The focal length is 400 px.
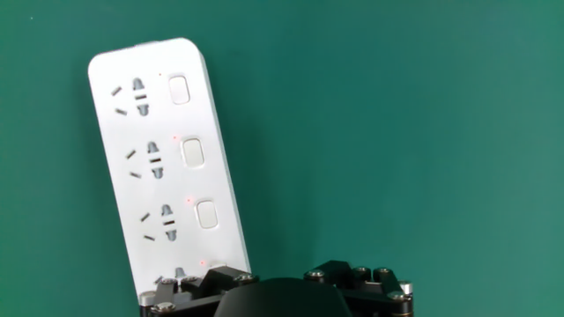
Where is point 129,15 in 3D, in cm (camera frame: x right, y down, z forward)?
(-11.2, -10.7, 28.7)

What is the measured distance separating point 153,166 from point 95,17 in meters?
0.121

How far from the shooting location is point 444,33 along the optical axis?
0.295 m

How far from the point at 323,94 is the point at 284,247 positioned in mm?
116

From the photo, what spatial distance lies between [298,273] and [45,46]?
245 millimetres

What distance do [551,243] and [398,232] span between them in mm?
116

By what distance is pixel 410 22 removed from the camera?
0.965 ft

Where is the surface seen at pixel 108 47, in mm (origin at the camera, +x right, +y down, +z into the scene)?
(-127, -84, 287)

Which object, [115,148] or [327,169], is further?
[327,169]

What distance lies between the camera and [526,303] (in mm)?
298

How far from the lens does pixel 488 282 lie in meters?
0.297

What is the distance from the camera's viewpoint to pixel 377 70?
0.963 ft

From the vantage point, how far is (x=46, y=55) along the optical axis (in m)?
0.285

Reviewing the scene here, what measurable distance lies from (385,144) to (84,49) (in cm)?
22.9

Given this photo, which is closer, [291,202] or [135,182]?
[135,182]

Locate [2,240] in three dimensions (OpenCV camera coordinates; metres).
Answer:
(-0.202, 0.055, 0.284)

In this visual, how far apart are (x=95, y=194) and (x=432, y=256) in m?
0.249

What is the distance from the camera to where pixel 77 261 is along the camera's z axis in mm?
286

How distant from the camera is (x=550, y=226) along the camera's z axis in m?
0.299

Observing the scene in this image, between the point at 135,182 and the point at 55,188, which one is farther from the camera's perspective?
the point at 55,188

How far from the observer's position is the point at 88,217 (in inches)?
11.27
